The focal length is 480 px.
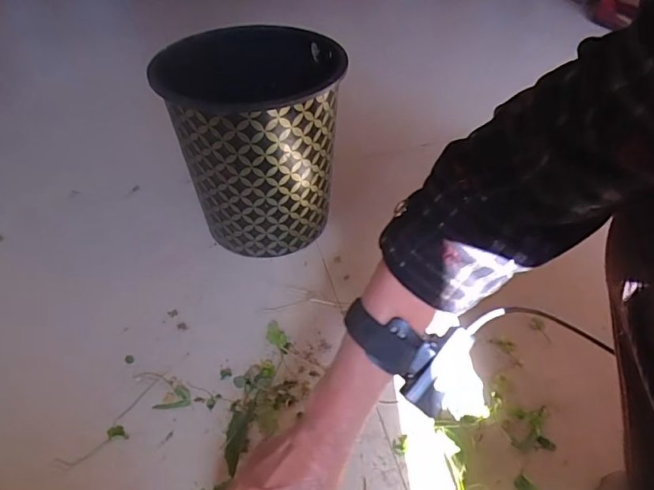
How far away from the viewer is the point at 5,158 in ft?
4.186

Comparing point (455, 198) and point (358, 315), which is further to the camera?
point (358, 315)

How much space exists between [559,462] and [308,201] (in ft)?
1.294

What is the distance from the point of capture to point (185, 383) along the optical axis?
519 mm

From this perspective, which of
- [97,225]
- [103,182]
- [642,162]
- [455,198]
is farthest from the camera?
[103,182]

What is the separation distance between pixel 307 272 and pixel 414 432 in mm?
253

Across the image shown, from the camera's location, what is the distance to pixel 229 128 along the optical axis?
19.60 inches

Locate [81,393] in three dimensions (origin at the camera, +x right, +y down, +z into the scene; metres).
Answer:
(-0.263, 0.160, 0.511)

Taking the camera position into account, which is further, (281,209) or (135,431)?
(281,209)

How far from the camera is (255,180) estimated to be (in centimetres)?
55.5

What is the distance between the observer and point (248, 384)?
0.517 meters

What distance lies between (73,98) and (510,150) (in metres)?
1.462

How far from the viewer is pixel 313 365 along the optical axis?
535 mm

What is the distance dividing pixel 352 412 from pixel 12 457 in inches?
14.26

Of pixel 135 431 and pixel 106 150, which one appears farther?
pixel 106 150

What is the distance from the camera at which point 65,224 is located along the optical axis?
0.768 m

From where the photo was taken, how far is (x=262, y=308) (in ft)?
1.947

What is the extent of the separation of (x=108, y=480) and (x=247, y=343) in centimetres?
19.0

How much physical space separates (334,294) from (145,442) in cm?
27.1

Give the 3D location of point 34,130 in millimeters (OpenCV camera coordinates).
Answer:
(-822, -323, 1337)

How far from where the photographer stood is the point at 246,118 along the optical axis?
1.600 feet

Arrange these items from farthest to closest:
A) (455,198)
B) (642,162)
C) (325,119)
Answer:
(325,119) → (455,198) → (642,162)

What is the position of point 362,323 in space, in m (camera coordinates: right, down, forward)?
(0.025, 0.055, 0.334)
